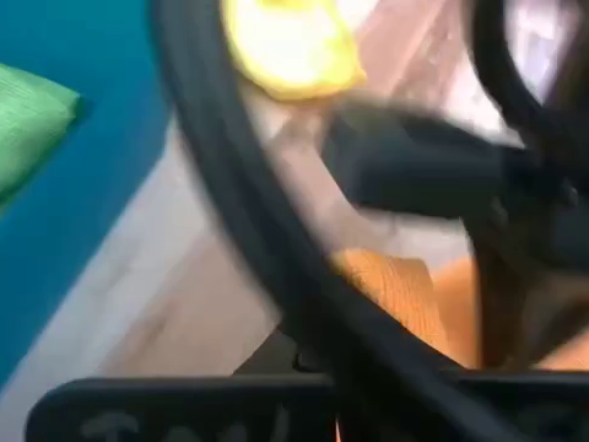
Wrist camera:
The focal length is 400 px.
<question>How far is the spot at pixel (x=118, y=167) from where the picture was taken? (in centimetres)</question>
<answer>16.1 cm.</answer>
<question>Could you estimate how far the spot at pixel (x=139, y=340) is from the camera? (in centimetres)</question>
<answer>15.3 cm.</answer>
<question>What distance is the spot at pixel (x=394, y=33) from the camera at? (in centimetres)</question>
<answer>28.6 cm.</answer>
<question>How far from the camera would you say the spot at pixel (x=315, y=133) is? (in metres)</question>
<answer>0.224 m.</answer>
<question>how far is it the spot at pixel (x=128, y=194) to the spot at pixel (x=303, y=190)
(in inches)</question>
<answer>3.3 in.</answer>
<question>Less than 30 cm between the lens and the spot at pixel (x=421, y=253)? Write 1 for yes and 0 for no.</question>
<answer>1</answer>
